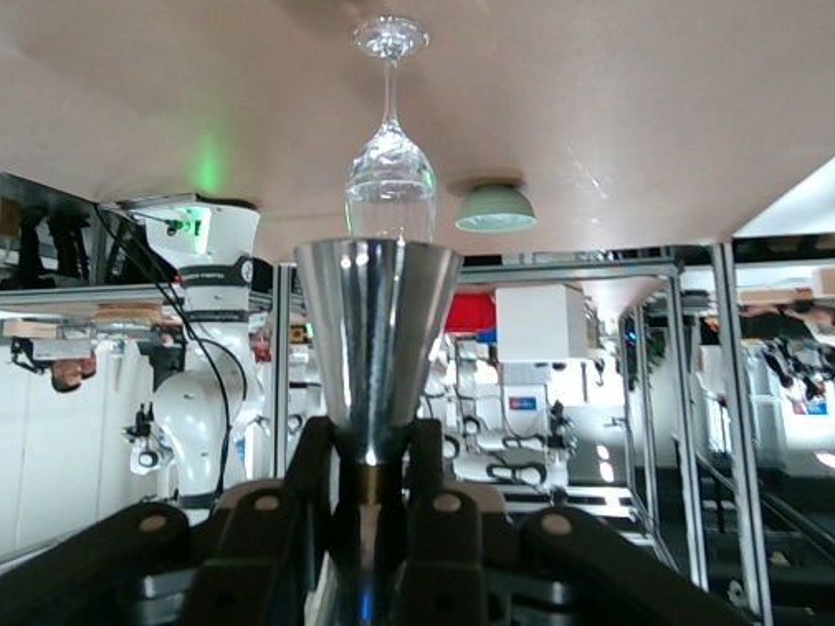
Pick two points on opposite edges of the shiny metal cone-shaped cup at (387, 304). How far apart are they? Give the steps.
True size: about 4.2 cm
Edge pixels: (374, 240), (411, 419)
Size in pixels = sqrt((411 - 374)^2 + (419 - 240)^2) = 183 px
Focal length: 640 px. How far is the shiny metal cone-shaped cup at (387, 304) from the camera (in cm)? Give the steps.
Distance = focal length * true size / size in pixels = 640 * 4.2 / 183 = 14.7 cm
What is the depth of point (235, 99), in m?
0.694
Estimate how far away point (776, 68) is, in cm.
64.1
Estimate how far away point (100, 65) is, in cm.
60.7
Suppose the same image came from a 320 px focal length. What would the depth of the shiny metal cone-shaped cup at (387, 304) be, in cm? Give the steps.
Distance = focal length * true size / size in pixels = 320 * 4.2 / 183 = 7.3 cm
